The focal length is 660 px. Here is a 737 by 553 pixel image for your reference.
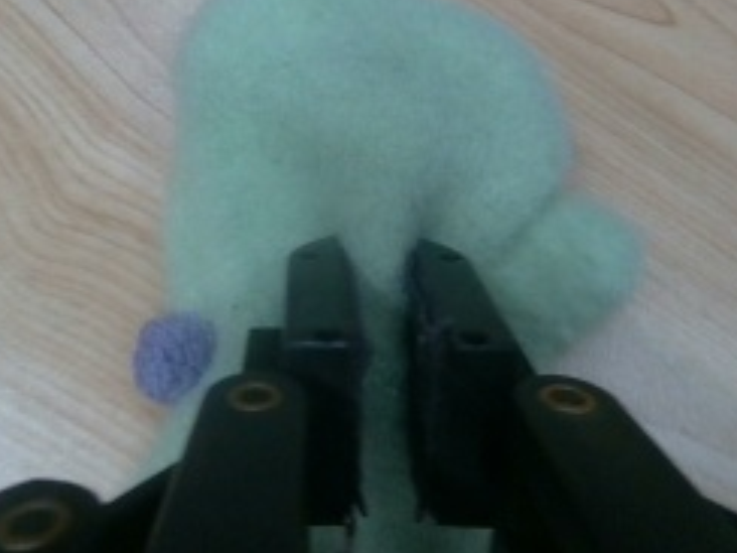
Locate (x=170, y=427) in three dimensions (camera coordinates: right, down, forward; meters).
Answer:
(-0.033, 0.025, 0.107)

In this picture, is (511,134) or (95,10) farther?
(95,10)

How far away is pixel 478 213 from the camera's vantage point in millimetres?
97

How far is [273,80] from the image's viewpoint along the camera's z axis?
100 mm

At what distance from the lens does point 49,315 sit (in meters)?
0.115

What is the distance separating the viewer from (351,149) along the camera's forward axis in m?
0.093

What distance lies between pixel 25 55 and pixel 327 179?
78 millimetres

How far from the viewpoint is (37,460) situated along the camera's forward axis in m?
0.109

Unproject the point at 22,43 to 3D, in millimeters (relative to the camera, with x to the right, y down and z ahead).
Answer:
(-70, -47, 126)

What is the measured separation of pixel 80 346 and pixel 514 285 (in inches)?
2.99

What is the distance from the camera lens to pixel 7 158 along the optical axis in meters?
0.120

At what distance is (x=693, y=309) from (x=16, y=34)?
5.67 inches

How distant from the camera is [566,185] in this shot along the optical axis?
13.4 centimetres

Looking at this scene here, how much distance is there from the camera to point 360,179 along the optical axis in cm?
9.3

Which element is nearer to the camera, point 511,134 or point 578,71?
point 511,134

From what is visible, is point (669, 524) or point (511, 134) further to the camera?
point (511, 134)

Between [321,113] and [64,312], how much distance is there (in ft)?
0.199

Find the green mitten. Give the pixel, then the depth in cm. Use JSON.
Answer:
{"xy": [354, 131], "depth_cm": 9.4}
